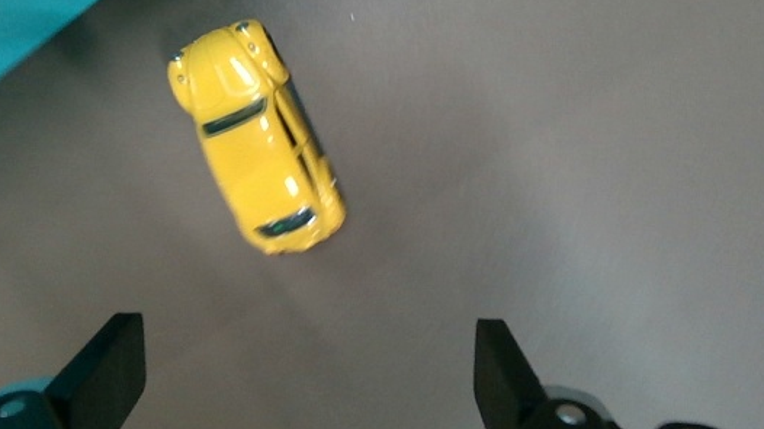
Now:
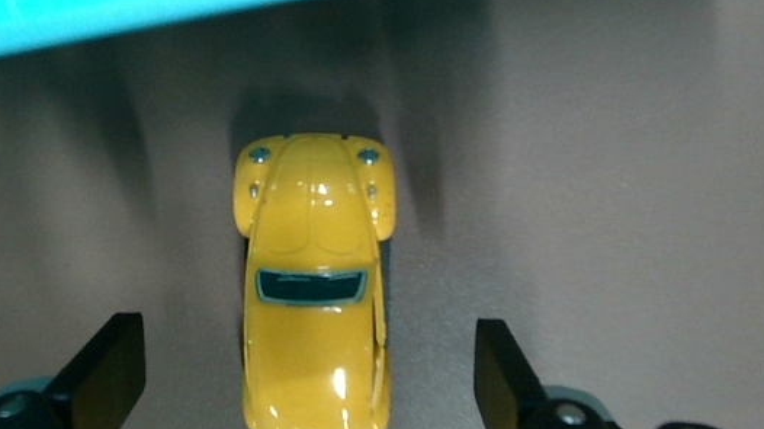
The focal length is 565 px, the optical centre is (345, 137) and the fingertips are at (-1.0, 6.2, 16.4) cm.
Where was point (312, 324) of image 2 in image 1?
[240, 136]
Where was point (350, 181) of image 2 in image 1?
[236, 46]
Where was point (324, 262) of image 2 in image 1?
[238, 102]
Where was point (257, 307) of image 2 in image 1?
[206, 144]
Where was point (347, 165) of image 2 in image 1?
[230, 37]
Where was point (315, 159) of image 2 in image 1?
[209, 42]
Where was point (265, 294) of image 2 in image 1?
[209, 133]
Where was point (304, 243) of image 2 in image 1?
[222, 96]
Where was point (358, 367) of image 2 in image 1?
[283, 154]
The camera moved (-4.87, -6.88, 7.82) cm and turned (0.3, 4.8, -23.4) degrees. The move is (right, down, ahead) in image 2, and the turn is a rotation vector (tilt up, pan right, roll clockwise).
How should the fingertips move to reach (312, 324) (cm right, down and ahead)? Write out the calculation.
Match in image 1: (240, 136)
Lens distortion: small
With the camera's turn undone = (240, 136) rotated by (-0.3, -4.8, 23.4) degrees = (200, 87)
Parallax in y = 87 - 324 = -237 px
Pixels from centre = 87 - 137 = -50 px
Depth = (focal length × move down - pixels from centre × move ahead) / parallax = (565 × (-6.88) - (-50) × 7.82) / (-237) = (-3887.2 - (-391)) / (-237) = -3496.2 / (-237) = 14.8 cm
Right of the camera = (x - centre x) × depth / focal length = (312 - 345) × 14.8 / 565 = -0.9 cm
Down from the camera = (y - centre y) × depth / focal length = (324 - 137) × 14.8 / 565 = 4.9 cm
Offset = (right, down, depth) - fingertips = (-0.9, 4.9, 14.8) - (-1.0, 6.2, 16.4) = (0.1, -1.3, -1.6) cm
Would closing now pinch that exact spot? maybe
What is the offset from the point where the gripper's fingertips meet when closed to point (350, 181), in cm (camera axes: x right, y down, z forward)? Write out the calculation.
Match in image 1: (236, 46)
Lens distortion: small
With the camera's turn undone = (236, 46) rotated by (-0.3, -4.8, 23.4) degrees = (233, 1)
Parallax in y = 1 - 181 = -180 px
Pixels from centre = 1 - 137 = -136 px
Depth = (focal length × move down - pixels from centre × move ahead) / parallax = (565 × (-6.88) - (-136) × 7.82) / (-180) = (-3887.2 - (-1063.52)) / (-180) = -2823.68 / (-180) = 15.7 cm
Right of the camera = (x - centre x) × depth / focal length = (350 - 345) × 15.7 / 565 = 0.1 cm
Down from the camera = (y - centre y) × depth / focal length = (181 - 137) × 15.7 / 565 = 1.2 cm
Offset = (right, down, depth) - fingertips = (0.1, 1.2, 15.7) - (-1.0, 6.2, 16.4) = (1.1, -5.0, -0.7) cm
Would closing now pinch that exact spot? no
